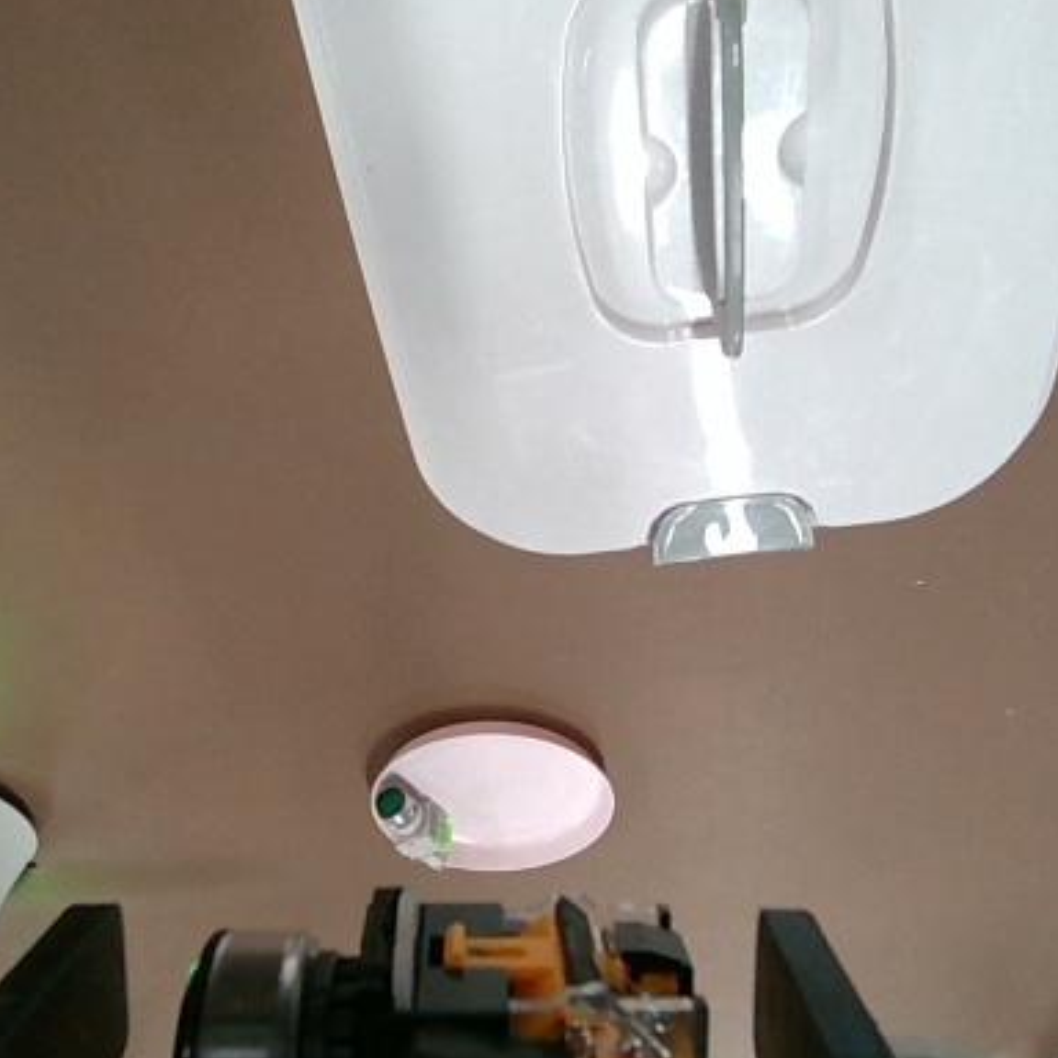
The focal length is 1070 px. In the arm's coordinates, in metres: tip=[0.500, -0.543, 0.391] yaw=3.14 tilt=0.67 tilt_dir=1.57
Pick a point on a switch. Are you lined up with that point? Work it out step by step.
Switch: pixel (579, 1045)
Spot straight below the gripper: (463, 233)
Offset right in the image ~ 0.021 m
Offset up in the image ~ -0.016 m
Image right, in the arm's axes = (cos(yaw), sin(yaw)) = (cos(3.14), sin(3.14)) = (-1.000, 0.002)
Image up, in the arm's axes = (-sin(yaw), cos(yaw)) = (-0.002, -1.000)
Move = offset right * image right + offset up * image up = 0.021 * (-1.000, 0.002) + (-0.016) * (-0.002, -1.000) = (-0.021, 0.016) m
New position = tip + move = (0.500, -0.543) + (-0.021, 0.016) = (0.479, -0.527) m
Length of the move = sqrt((-0.021)**2 + 0.016**2) = 0.026 m
Lined up (within 0.02 m)? 0.026 >= 0.02, so no
